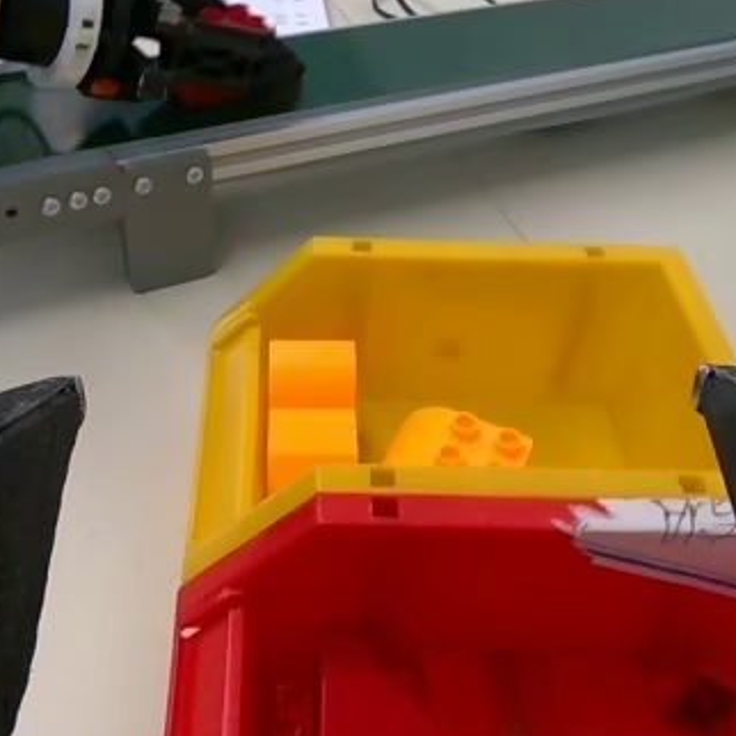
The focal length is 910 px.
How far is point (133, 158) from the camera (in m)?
0.380
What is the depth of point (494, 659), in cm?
26.7
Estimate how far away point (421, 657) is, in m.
0.265
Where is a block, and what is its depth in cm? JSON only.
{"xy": [305, 435], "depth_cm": 31.2}
